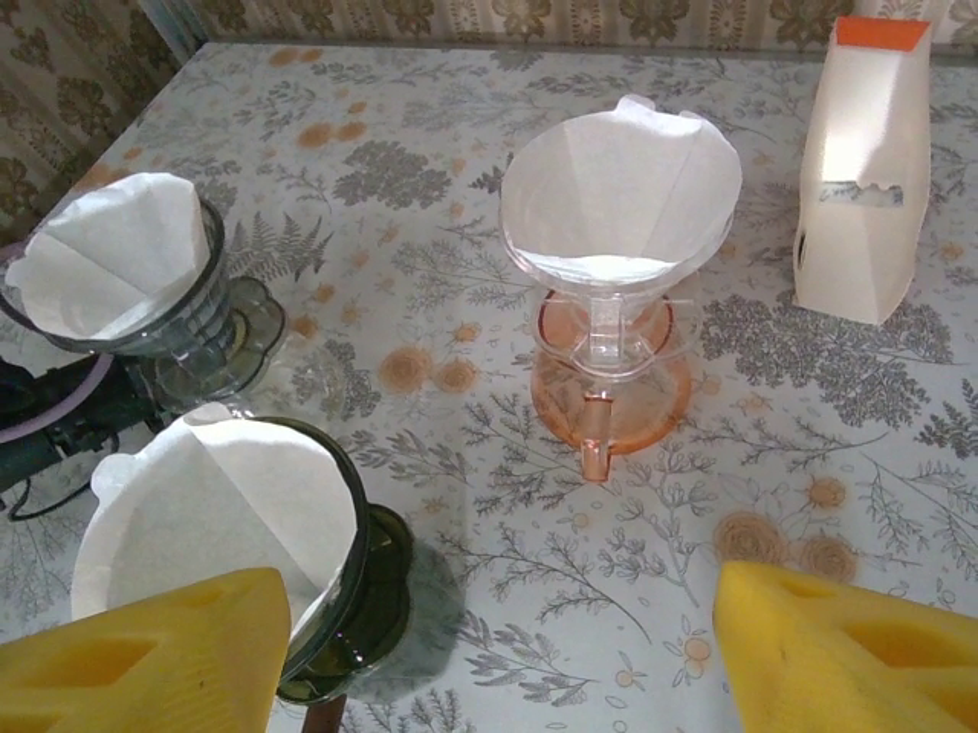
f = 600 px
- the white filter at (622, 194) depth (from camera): 0.287 m
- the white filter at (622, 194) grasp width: 0.104 m
